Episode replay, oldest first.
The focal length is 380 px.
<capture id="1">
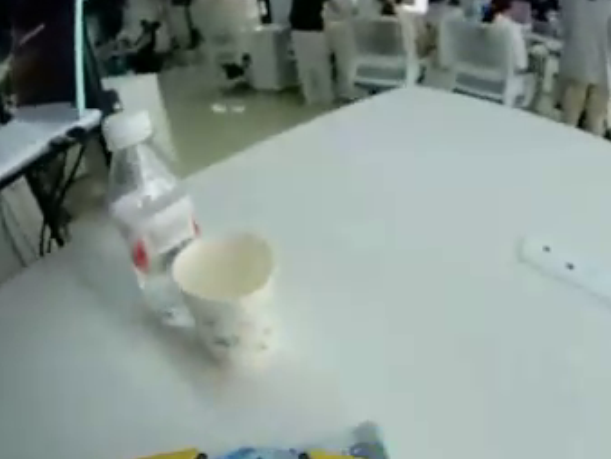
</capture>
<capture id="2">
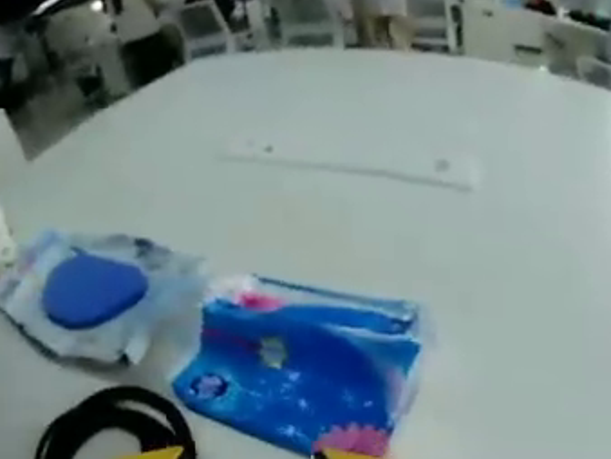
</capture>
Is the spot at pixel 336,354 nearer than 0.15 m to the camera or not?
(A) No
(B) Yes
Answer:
A
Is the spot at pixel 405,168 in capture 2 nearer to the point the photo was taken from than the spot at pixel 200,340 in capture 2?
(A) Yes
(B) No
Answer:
B
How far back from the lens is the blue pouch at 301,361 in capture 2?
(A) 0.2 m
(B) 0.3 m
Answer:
A
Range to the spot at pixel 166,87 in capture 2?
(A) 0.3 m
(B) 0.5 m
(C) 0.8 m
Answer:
C
